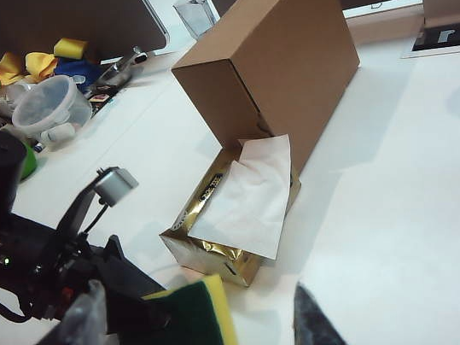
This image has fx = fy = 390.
**Question:** Is the brown cardboard box near <276, 63> farther than 7 inches from the gripper's fingertips by straight-line distance?
[A] No
[B] Yes
**Answer:** [B] Yes

**Question:** Is the gold tissue pack located up or down from the brown cardboard box near <276, 63>, as seen in the picture?
[A] down
[B] up
**Answer:** [A] down

**Question:** With a forward move of 13 inches, do the fingertips end up beyond where they'd be level with the gold tissue pack?
[A] Yes
[B] No
**Answer:** [A] Yes

